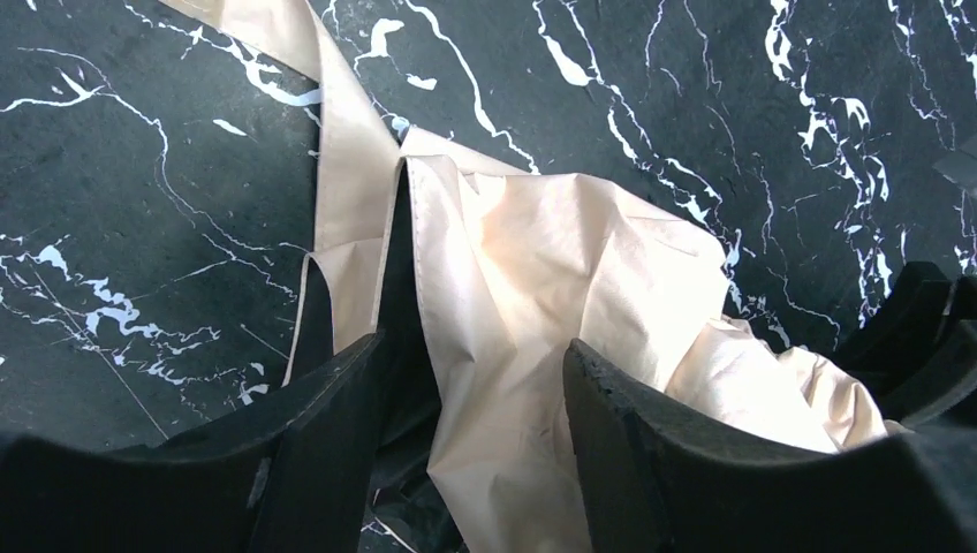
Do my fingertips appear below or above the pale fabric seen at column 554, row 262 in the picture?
The fingertips appear below the pale fabric seen at column 554, row 262 in the picture.
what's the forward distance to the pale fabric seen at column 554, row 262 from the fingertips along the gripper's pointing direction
The pale fabric seen at column 554, row 262 is 0.7 in ahead.
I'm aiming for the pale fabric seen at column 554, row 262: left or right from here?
I'm going with right.
